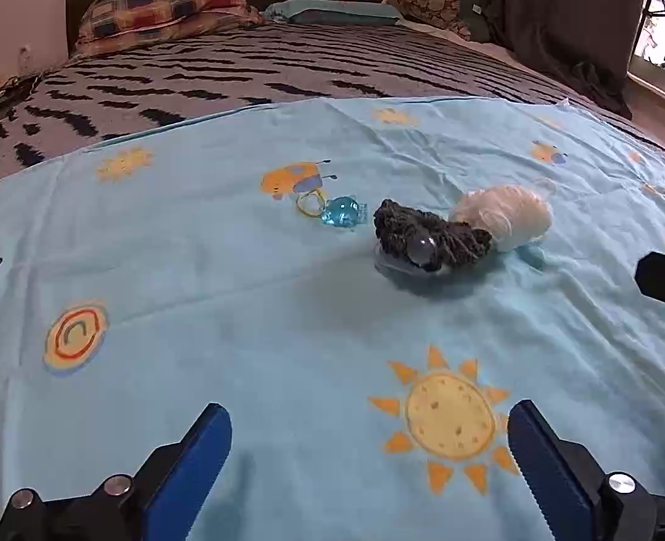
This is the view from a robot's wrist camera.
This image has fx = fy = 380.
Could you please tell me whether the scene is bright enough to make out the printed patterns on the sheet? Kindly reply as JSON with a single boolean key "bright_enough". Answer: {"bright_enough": true}
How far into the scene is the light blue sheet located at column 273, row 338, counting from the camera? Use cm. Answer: 17.3 cm.
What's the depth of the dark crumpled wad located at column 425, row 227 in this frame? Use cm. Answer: 19.7 cm.
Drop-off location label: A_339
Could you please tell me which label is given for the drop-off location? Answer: The drop-off location is labelled A_339.
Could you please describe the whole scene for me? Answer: A light blue sheet printed with suns and other cartoon designs is spread out in front of a gripper, with a dark crumpled wad, a pale crumpled wad and a small shiny blue item with a yellow loop lying on it. Behind it is a greyish cover with black stripes, with pillows or folded fabrics at the far end.
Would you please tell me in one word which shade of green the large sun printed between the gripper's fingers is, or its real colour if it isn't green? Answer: Orange
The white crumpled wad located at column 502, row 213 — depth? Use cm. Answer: 19.8 cm.
